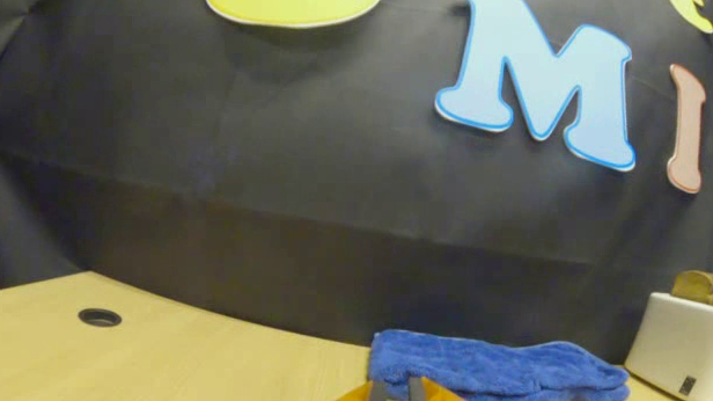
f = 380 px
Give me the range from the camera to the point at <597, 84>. Approx. 52.0 centimeters.
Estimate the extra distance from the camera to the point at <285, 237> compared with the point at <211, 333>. Approx. 8.2 centimeters.
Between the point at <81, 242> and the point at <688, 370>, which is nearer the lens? The point at <688, 370>.
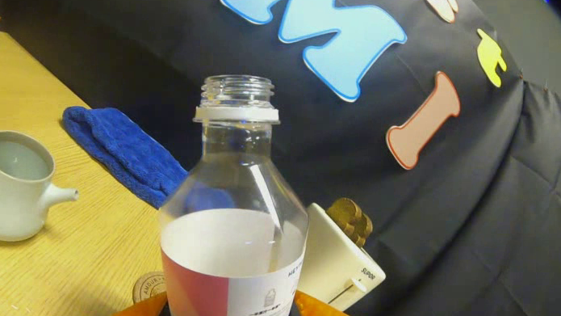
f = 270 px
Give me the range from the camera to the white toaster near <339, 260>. Approx. 30.3 centimeters.
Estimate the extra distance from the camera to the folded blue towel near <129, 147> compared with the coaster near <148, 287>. Approx. 16.5 centimeters.
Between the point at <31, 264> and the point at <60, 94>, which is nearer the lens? The point at <31, 264>.
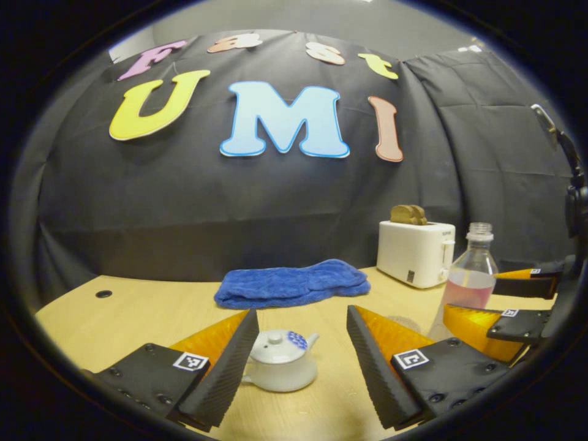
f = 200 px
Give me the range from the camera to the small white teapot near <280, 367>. Approx. 13.0 centimeters.
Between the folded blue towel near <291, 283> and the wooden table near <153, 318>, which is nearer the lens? The wooden table.
